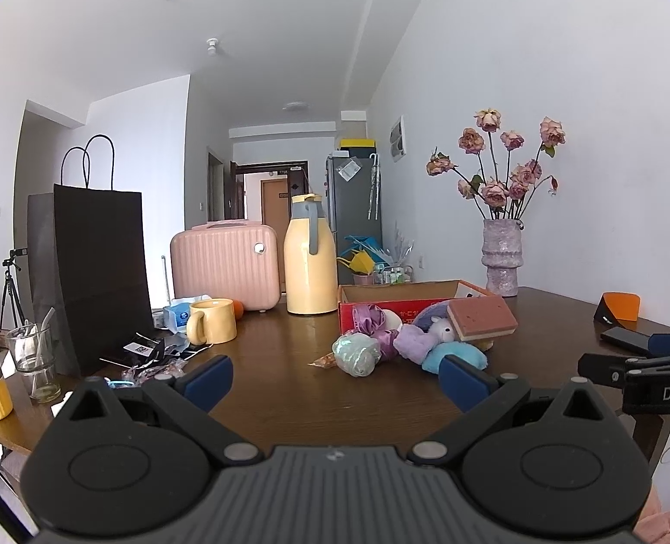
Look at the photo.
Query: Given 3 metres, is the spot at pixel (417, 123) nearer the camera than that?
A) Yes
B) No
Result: A) Yes
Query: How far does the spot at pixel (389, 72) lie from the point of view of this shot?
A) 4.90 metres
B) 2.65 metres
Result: B) 2.65 metres
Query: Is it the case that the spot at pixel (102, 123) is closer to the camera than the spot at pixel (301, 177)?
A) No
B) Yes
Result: B) Yes
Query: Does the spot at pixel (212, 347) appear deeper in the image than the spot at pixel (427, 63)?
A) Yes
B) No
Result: B) No
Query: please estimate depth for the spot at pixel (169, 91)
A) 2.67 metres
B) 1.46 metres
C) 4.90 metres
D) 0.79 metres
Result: A) 2.67 metres
